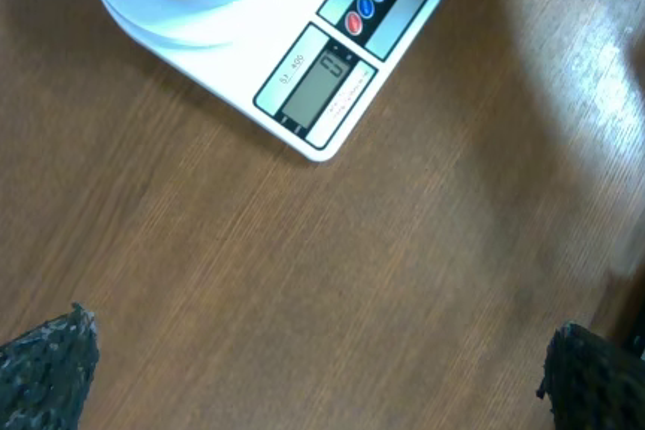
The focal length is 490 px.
Before grasping the scale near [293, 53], what lateral and vertical alignment move is needed? Measure in centimeters. Round it. Don't use digits.
two centimetres left / one centimetre up
How far is it, along the gripper's heading, from the fingertips to the scale? Measure in centimeters. Round it. Don't use digits.
twenty-five centimetres
